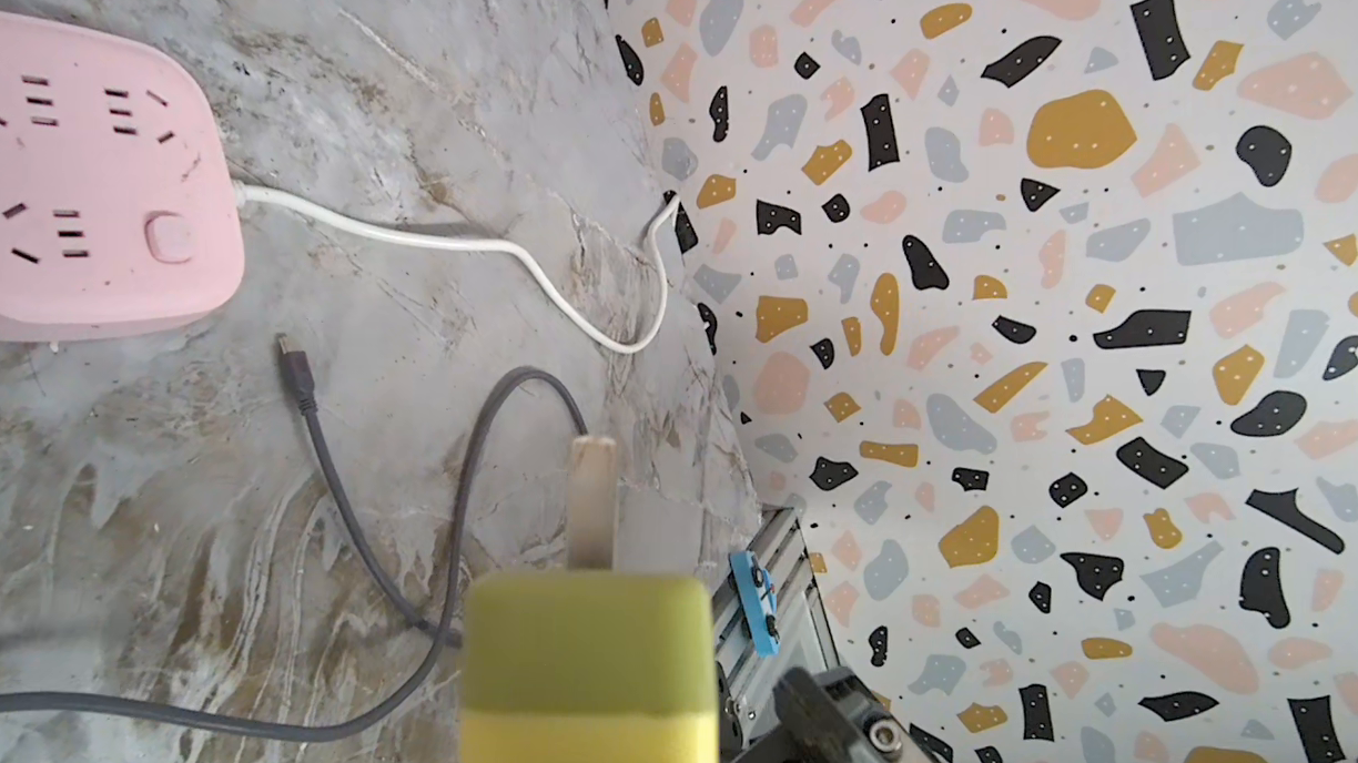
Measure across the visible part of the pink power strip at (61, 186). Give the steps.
Real size ≈ 10.0 cm
Edges: (40, 19), (80, 337)
Size in the image = sqrt((80 - 40)^2 + (337 - 19)^2) = 321 px
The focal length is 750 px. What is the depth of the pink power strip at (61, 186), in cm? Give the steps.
Depth = focal length * real size / size in the image = 750 * 10.0 / 321 = 23.4 cm
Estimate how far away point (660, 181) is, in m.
0.700
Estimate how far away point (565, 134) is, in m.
0.537
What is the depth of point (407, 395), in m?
0.381
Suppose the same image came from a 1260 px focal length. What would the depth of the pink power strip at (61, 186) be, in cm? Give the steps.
Depth = focal length * real size / size in the image = 1260 * 10.0 / 321 = 39.3 cm
